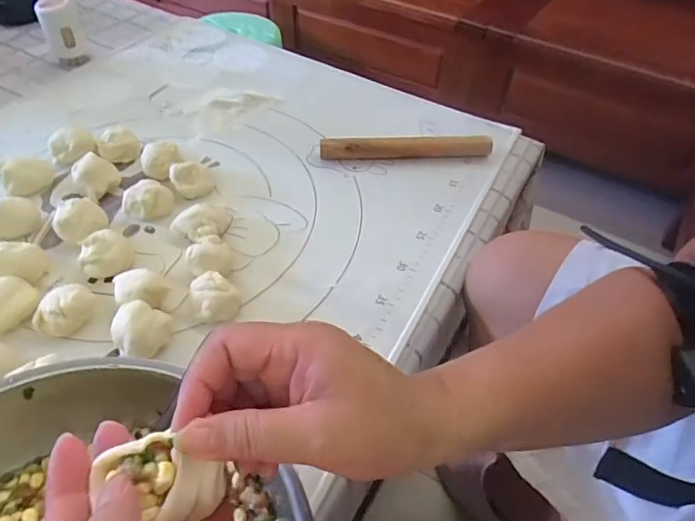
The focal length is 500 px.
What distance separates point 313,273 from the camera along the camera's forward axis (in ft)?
1.610

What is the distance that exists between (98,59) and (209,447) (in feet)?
2.395

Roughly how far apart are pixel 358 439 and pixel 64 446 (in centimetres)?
12.3

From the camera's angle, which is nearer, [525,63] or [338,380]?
[338,380]

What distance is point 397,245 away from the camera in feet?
1.702

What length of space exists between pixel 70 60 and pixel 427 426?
29.97 inches

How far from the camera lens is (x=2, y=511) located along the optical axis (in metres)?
0.313

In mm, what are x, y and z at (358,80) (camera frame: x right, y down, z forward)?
(18, -276, 768)

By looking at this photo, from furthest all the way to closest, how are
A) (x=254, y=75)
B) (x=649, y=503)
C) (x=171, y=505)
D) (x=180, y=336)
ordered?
1. (x=254, y=75)
2. (x=180, y=336)
3. (x=649, y=503)
4. (x=171, y=505)

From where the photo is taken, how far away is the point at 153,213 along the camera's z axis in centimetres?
52.9

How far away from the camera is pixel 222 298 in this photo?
17.25 inches

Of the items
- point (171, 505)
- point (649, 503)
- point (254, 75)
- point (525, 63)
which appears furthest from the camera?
point (525, 63)

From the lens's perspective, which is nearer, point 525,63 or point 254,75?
point 254,75

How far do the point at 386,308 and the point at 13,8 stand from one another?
80.7 centimetres

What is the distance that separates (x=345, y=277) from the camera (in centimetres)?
48.9

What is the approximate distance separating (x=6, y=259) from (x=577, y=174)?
49.59 inches

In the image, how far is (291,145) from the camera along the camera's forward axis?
24.94 inches

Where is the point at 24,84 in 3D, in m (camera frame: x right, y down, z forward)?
(-0.443, -0.241, 0.698)

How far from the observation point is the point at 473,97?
1.252m

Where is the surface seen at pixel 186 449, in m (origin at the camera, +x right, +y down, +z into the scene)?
(-0.067, 0.079, 0.211)

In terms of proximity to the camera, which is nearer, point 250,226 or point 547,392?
point 547,392

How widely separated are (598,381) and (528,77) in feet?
3.451

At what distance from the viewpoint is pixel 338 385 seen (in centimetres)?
21.4
